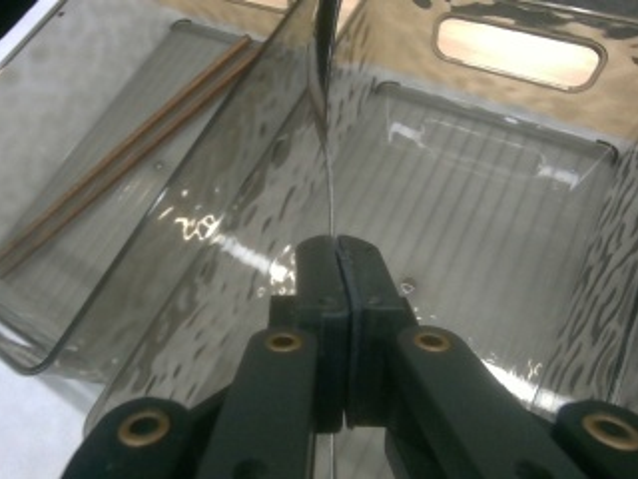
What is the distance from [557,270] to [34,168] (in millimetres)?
332

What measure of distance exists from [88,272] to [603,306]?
274mm

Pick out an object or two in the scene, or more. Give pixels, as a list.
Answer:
- thin metal utensil (325,120)

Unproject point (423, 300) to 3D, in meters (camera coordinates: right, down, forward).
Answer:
(0.055, 0.032, 0.233)

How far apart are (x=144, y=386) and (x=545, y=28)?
0.815 feet

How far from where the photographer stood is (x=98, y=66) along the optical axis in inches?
11.93

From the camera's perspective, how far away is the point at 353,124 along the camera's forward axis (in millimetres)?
284

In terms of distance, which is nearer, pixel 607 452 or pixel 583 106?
pixel 607 452

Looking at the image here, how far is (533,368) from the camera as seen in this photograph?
0.215 meters

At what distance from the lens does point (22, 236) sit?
279 millimetres

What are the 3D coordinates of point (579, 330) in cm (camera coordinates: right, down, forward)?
(11.3, 3.9, 19.4)

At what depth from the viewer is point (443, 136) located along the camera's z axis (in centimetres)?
27.3

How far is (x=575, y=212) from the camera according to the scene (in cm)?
24.3

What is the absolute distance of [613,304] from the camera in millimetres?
167

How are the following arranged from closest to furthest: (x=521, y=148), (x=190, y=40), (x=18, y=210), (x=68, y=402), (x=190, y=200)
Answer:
(x=190, y=200) < (x=68, y=402) < (x=521, y=148) < (x=18, y=210) < (x=190, y=40)

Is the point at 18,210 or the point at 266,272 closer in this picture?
the point at 266,272

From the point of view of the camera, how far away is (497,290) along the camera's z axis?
231 millimetres

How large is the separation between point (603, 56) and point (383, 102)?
119 millimetres
